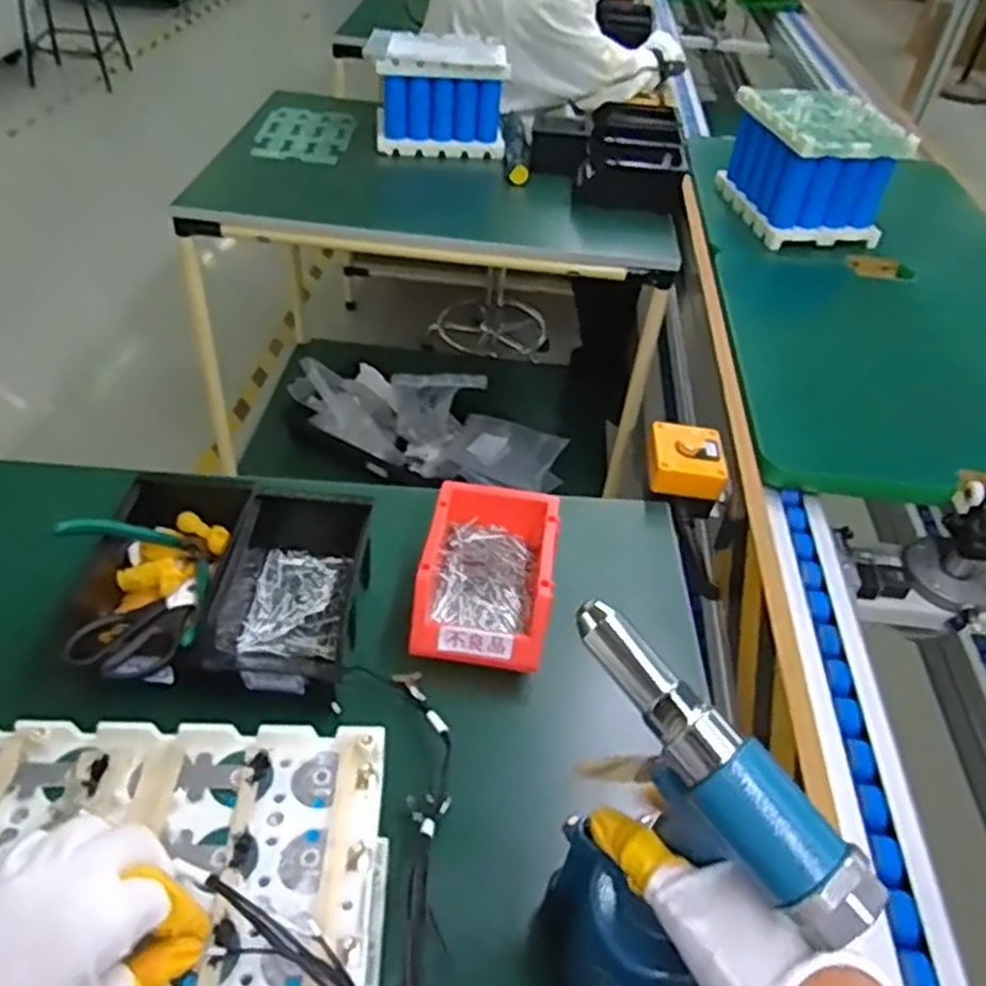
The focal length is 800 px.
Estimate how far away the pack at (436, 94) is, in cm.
149.5
